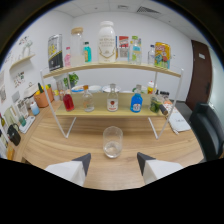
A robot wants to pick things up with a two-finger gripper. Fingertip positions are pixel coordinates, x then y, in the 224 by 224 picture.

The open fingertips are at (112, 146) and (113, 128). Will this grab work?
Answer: No

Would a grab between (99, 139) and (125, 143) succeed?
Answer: Yes

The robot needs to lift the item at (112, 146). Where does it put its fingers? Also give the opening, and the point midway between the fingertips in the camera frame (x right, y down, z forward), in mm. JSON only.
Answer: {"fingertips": [[100, 139], [125, 138]], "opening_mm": 83, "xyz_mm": [3, 89, 282]}

